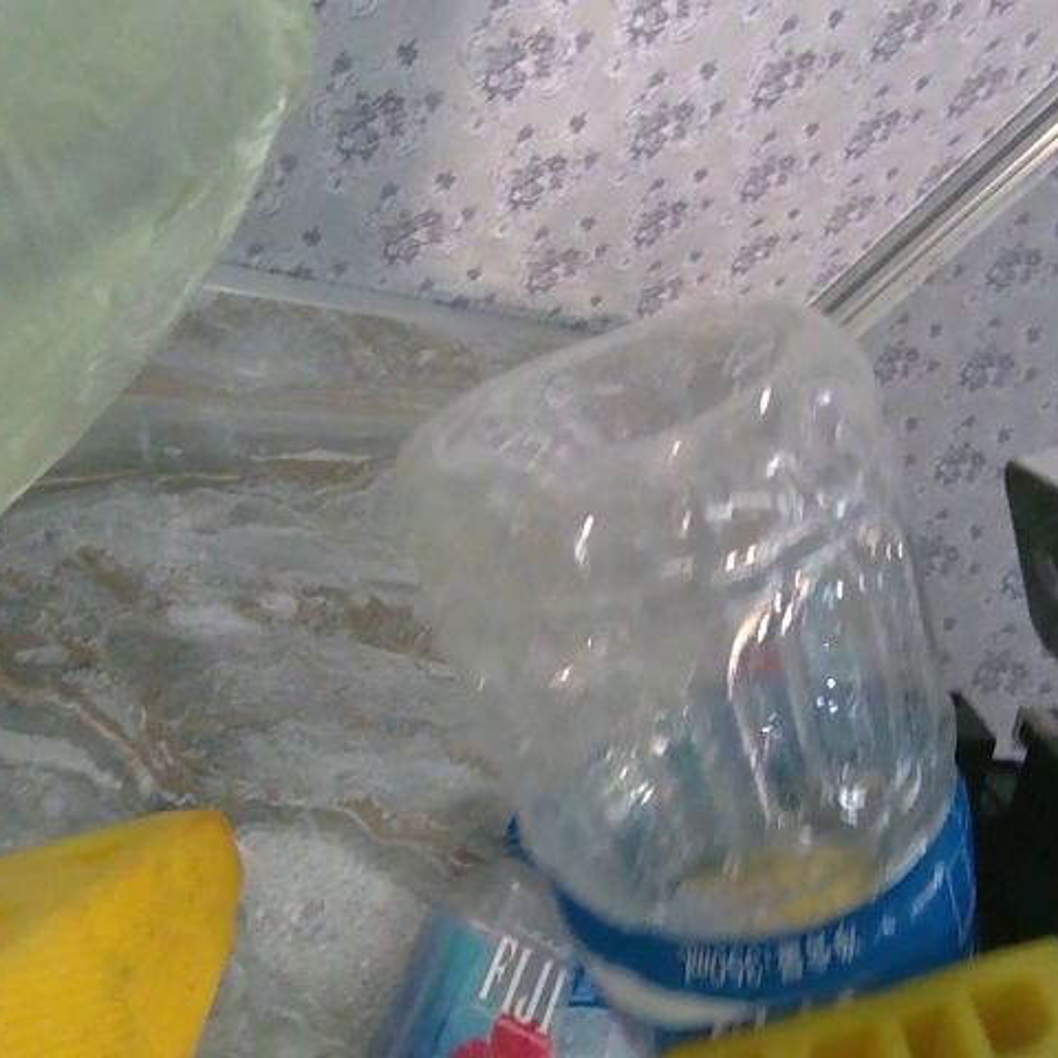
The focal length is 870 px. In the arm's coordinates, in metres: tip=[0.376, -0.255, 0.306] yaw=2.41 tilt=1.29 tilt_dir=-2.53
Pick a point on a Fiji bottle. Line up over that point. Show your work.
Fiji bottle: pixel (457, 995)
Spot straight below the gripper: below the picture
Offset right in the picture: about 0.092 m
Offset up in the picture: about 0.053 m
Picture right, in the arm's axes = (cos(yaw), sin(yaw)) = (cos(2.41), sin(2.41)) = (-0.744, 0.668)
Picture up, in the arm's axes = (-sin(yaw), cos(yaw)) = (-0.668, -0.744)
Move = offset right * picture right + offset up * picture up = 0.092 * (-0.744, 0.668) + 0.053 * (-0.668, -0.744) = (-0.104, 0.022) m
New position = tip + move = (0.376, -0.255) + (-0.104, 0.022) = (0.272, -0.233) m
Distance to move = sqrt((-0.104)^2 + 0.022^2) = 0.106 m
Lined up already (within 0.02 m)? 0.106 >= 0.02, so no
